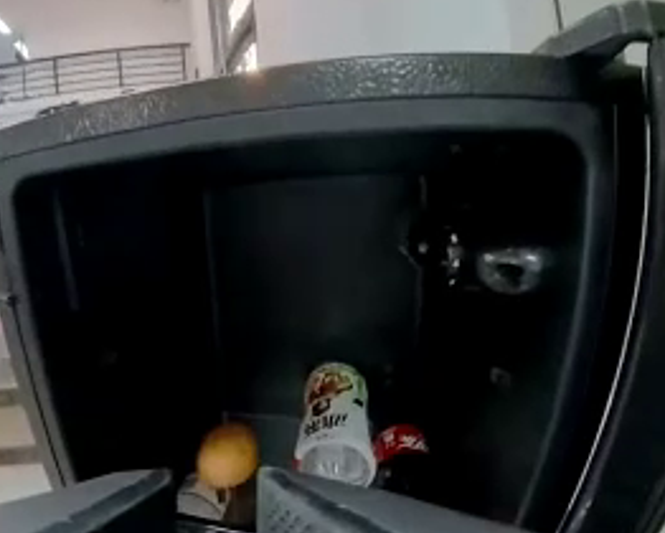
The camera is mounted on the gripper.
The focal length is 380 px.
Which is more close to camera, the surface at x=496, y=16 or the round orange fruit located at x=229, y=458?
The round orange fruit located at x=229, y=458 is closest.
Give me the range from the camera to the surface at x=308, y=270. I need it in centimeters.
About 53.1cm.
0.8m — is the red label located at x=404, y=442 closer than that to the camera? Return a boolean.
True
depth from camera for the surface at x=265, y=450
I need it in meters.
Around 0.531m.
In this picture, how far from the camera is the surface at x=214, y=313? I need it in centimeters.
54.3cm, roughly.
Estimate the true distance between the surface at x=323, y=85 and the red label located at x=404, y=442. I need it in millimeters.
Somewhere around 372mm.
